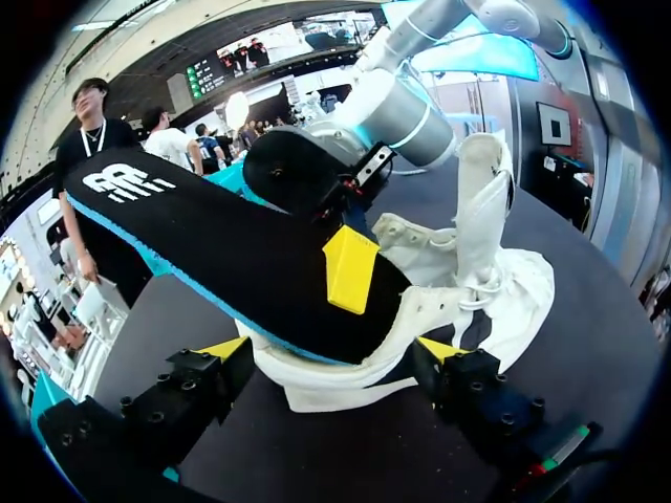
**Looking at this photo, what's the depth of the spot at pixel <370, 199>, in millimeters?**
167 mm

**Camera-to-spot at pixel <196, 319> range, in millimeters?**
291 mm

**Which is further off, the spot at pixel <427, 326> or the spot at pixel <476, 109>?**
The spot at pixel <476, 109>

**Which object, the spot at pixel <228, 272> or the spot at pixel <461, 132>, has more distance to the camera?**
The spot at pixel <461, 132>

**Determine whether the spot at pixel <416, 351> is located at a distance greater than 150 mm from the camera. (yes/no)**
No

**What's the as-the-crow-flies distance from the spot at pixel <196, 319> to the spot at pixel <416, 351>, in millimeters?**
324 mm

